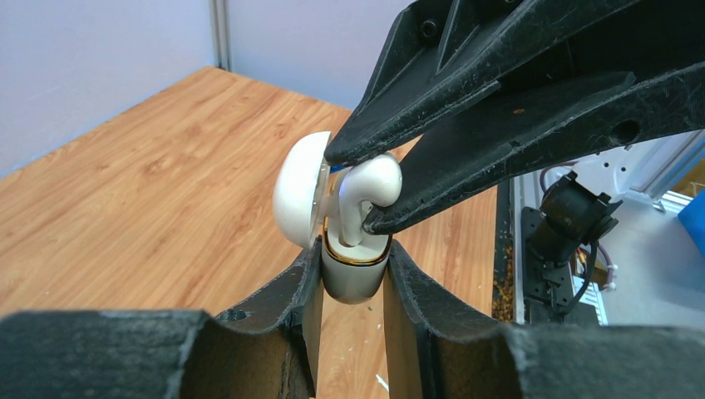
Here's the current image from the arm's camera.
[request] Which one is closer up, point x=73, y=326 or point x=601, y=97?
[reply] point x=73, y=326
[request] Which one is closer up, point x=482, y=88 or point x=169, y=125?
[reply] point x=482, y=88
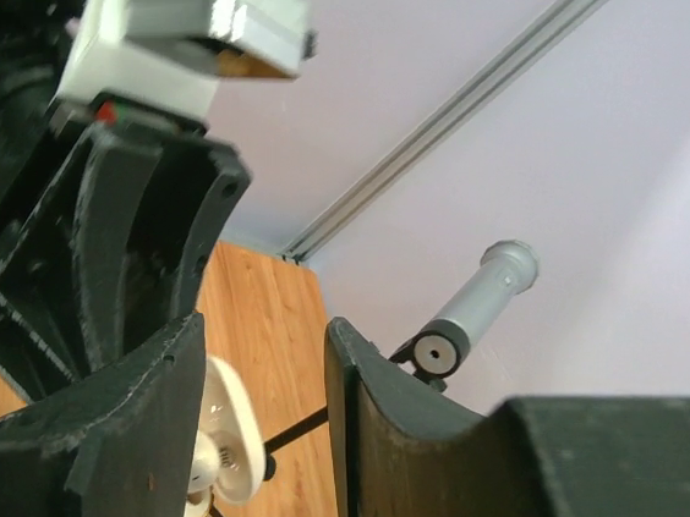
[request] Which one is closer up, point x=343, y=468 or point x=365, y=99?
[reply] point x=343, y=468
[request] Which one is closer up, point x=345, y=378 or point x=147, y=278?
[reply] point x=345, y=378
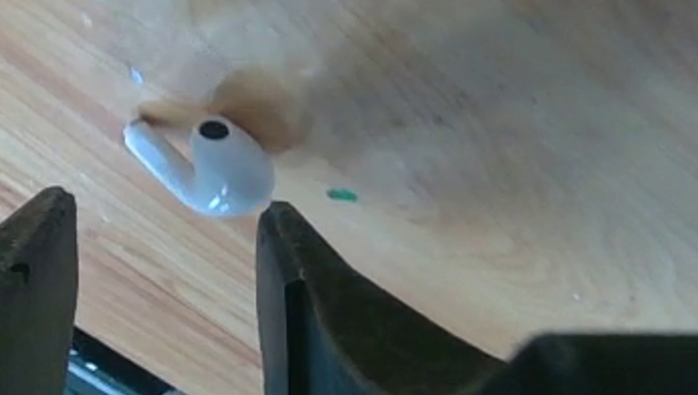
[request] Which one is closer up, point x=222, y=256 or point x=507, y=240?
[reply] point x=507, y=240
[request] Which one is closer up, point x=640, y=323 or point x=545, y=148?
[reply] point x=545, y=148
